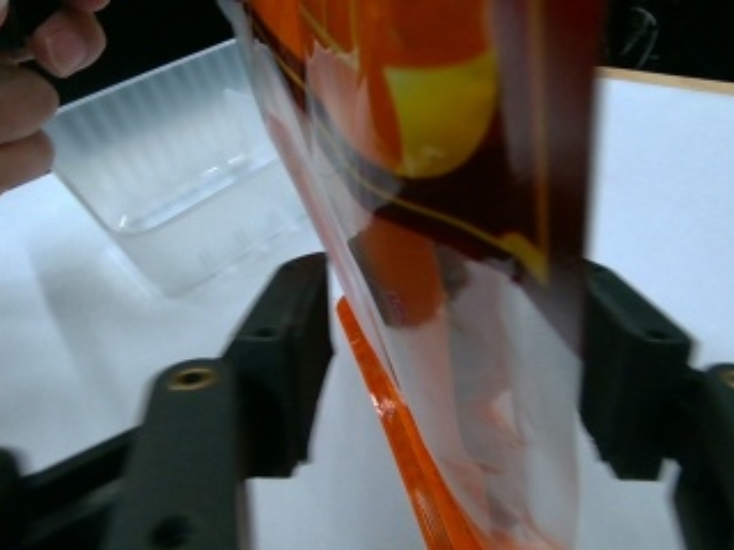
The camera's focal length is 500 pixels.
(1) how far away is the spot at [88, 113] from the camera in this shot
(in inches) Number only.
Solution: 14.4
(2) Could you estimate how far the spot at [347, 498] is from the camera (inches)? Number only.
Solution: 7.5
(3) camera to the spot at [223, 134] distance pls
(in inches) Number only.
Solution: 16.5
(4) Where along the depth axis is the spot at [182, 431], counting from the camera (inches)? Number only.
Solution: 2.4
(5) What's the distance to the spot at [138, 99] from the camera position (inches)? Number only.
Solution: 15.1
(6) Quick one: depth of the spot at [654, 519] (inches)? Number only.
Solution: 6.2
